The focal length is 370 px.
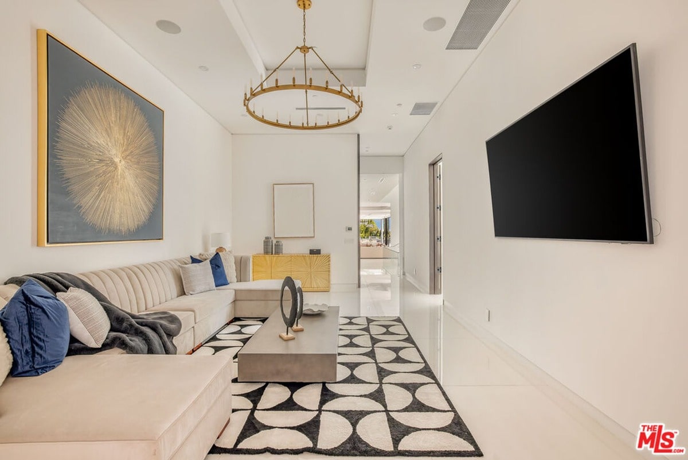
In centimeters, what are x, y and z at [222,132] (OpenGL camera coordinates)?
(-232, 185, -695)

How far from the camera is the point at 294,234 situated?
7484 mm

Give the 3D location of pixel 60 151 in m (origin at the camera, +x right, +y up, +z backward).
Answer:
(-2.26, 0.63, -2.91)

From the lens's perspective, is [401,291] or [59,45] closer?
[59,45]

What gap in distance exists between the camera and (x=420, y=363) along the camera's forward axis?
10.6 ft

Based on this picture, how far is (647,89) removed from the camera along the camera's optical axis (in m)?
1.85

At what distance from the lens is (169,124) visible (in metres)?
4.83

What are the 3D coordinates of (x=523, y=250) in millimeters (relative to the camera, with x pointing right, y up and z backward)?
(1552, -179, -3164)

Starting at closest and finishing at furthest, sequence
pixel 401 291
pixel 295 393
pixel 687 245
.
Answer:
pixel 687 245 → pixel 295 393 → pixel 401 291

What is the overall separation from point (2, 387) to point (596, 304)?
10.5 ft

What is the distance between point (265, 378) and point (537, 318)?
218cm

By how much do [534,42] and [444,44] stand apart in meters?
1.11

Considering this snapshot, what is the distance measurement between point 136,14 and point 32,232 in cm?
211

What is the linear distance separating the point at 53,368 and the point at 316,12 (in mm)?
3771

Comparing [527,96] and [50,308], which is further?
[527,96]

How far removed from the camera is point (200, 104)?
5758 millimetres

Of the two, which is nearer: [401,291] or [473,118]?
[473,118]

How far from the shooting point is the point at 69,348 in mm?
2244

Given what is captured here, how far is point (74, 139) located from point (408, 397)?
3355mm

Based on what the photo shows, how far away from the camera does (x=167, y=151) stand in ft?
15.5

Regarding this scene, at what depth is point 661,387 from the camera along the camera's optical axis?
1769 millimetres

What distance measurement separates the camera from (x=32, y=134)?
2.70 meters

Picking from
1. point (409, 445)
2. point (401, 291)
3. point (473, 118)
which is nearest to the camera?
point (409, 445)
